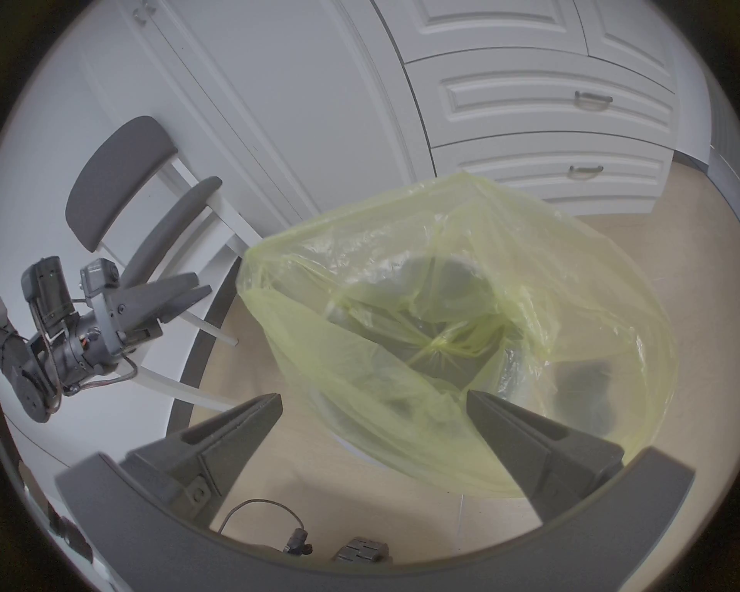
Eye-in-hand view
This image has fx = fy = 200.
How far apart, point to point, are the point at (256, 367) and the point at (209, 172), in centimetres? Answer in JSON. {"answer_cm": 62.2}
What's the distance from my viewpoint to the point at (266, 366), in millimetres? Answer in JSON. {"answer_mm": 561}
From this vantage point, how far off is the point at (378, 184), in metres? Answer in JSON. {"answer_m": 0.458}
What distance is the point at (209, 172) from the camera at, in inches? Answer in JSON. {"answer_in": 16.8}
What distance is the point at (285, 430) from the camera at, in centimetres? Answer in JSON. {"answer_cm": 42.3}
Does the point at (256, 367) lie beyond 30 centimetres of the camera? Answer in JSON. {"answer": true}
